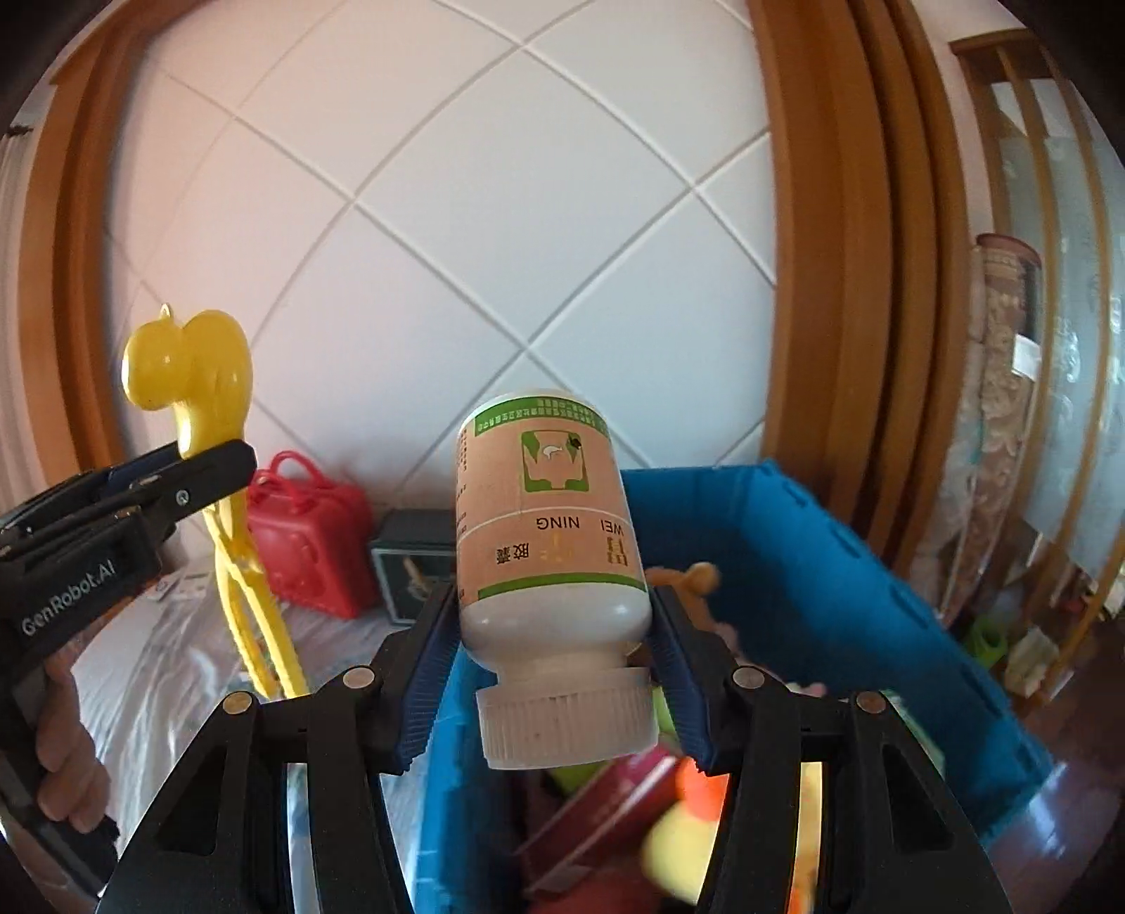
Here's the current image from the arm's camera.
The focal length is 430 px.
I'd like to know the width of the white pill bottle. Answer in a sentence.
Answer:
A grasp on the white pill bottle requires a jaw opening of about 44 millimeters.
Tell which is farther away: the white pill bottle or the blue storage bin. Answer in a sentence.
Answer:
Of the white pill bottle and the blue storage bin, the camera is farther from the blue storage bin.
